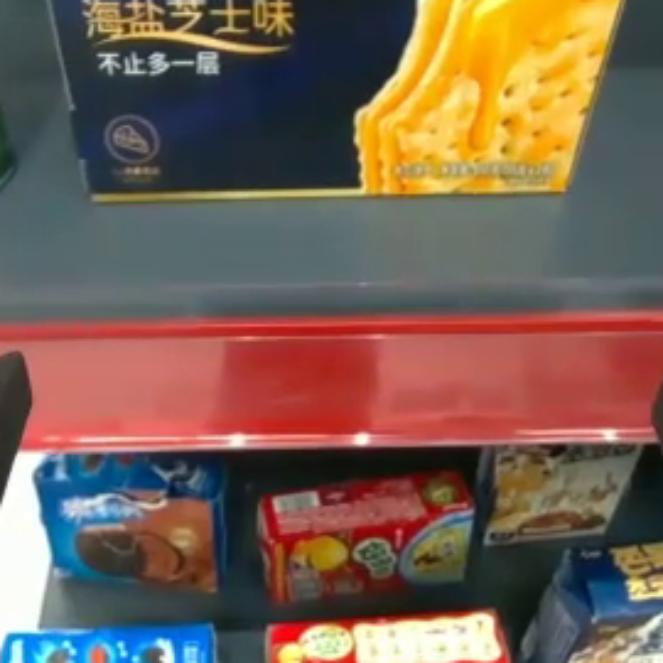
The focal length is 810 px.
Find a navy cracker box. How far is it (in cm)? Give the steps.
Pixel: (263, 89)
Opposite edges: (69, 92), (595, 92)
Apparent size = 595 - 69 = 526 px
Actual size ≈ 17.4 cm
Depth = focal length × actual size / apparent size = 810 × 17.4 / 526 = 26.8 cm
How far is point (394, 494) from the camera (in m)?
0.602
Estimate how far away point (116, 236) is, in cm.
27.1
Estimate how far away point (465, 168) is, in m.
0.283
